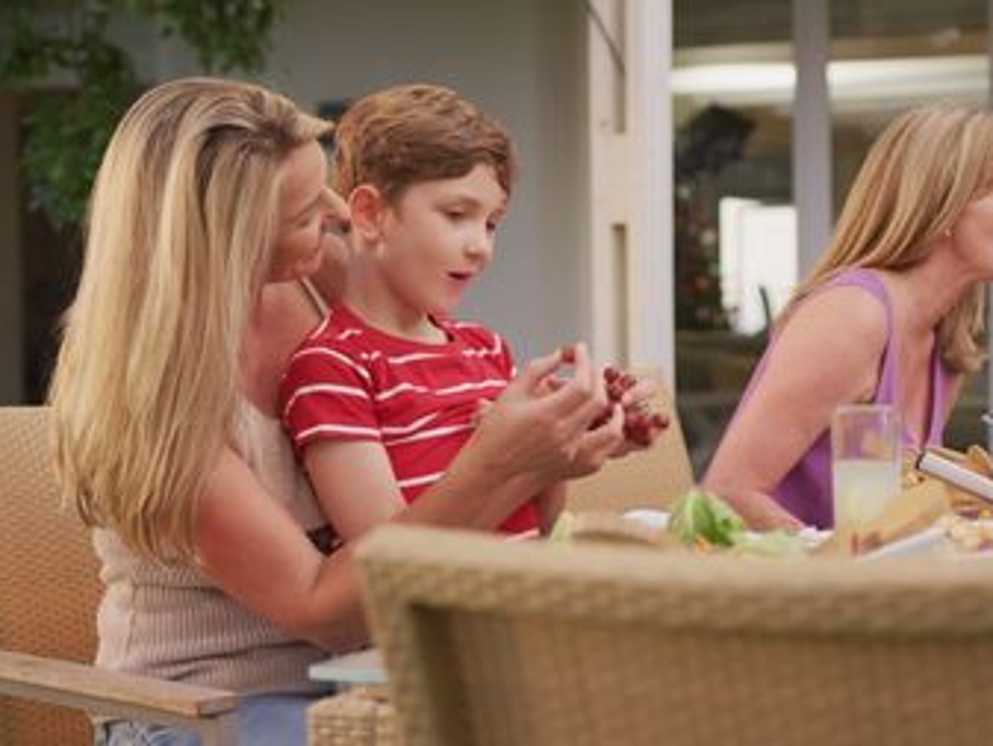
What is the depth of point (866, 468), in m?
2.424
